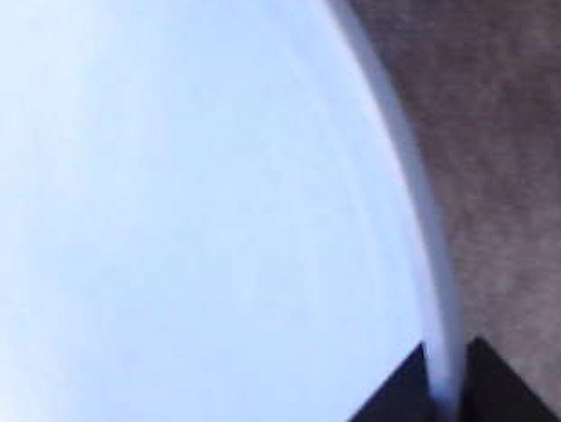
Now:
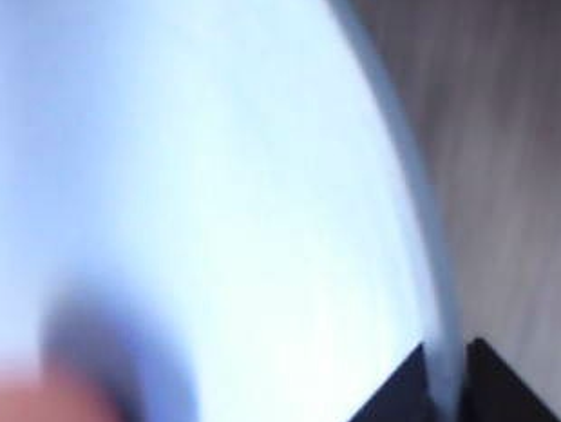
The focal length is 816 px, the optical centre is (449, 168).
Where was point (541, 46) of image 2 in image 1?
out of view
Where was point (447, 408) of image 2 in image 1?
on the gripper
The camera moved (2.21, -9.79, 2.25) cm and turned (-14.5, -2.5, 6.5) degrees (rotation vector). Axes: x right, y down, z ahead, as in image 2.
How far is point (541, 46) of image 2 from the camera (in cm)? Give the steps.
In image 1: out of view, so can't triangulate
Estimated depth ≈ 17.1 cm
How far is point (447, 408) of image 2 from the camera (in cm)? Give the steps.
In image 1: it moves with the camera, so can't triangulate
Estimated depth ≈ 10.7 cm
